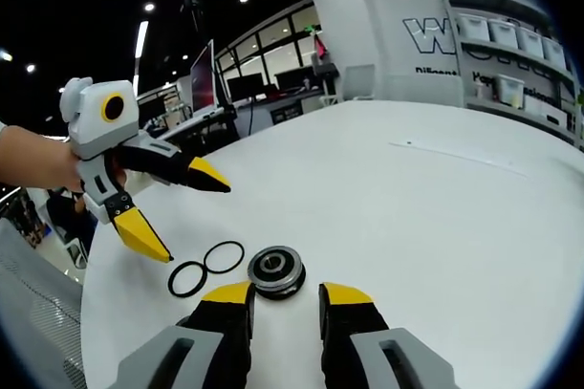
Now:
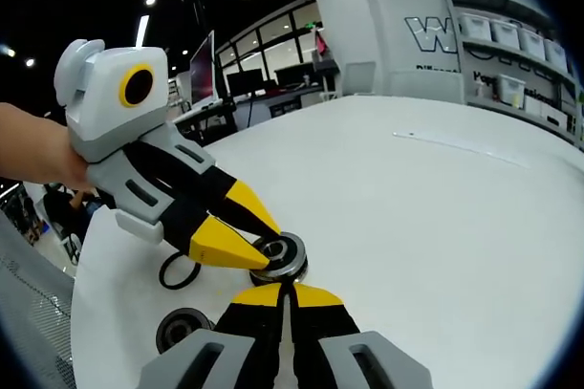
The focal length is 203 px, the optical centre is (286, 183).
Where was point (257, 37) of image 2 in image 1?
[257, 41]
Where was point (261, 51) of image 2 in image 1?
[261, 55]
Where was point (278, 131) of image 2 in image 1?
[277, 139]
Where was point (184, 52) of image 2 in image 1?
[185, 56]
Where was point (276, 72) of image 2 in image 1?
[276, 76]
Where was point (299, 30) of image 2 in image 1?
[298, 33]
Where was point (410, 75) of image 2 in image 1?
[409, 78]
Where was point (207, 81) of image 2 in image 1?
[208, 87]
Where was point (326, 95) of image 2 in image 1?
[326, 99]
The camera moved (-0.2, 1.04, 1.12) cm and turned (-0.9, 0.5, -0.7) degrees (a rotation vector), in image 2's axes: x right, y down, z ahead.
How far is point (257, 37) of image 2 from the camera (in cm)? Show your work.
Match in image 1: (257, 41)
Lens distortion: too large to triangulate
Estimated depth: about 355.2 cm
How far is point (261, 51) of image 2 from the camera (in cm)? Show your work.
Match in image 1: (261, 55)
Lens distortion: too large to triangulate
Estimated depth: about 369.7 cm
